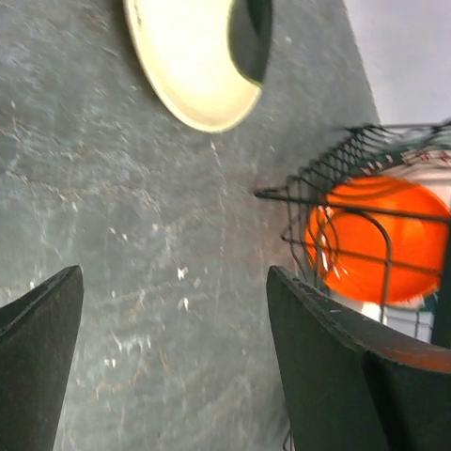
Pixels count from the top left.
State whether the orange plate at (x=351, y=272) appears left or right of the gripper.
The orange plate at (x=351, y=272)? right.

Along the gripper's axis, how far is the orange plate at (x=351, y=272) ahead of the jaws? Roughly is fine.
7 in from the fingertips.

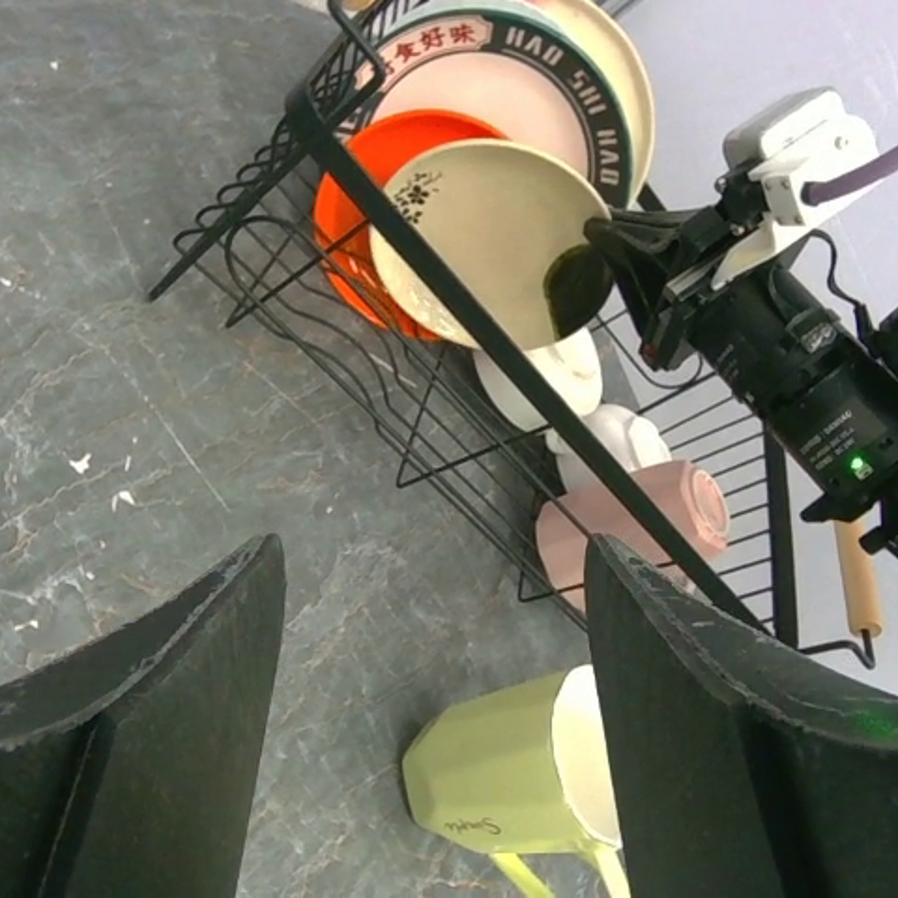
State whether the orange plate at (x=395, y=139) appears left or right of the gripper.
The orange plate at (x=395, y=139)? left.

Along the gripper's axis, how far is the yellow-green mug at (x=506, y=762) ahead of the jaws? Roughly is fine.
2 in from the fingertips.

